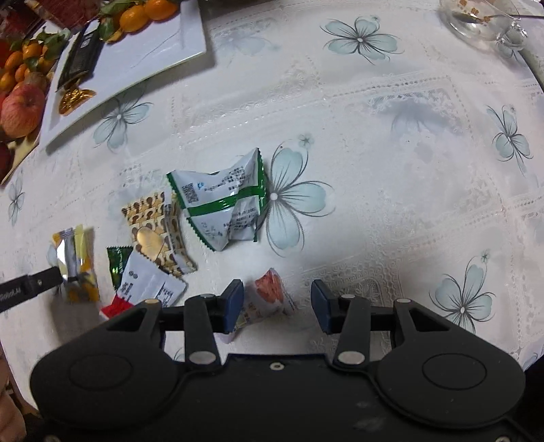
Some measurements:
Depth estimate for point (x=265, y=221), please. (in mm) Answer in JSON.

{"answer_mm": 188}

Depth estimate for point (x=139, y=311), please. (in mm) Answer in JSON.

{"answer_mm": 78}

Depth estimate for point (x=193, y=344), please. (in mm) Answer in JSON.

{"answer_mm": 61}

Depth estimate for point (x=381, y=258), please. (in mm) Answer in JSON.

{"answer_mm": 177}

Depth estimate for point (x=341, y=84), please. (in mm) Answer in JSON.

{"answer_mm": 191}

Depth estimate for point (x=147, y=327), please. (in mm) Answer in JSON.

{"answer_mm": 68}

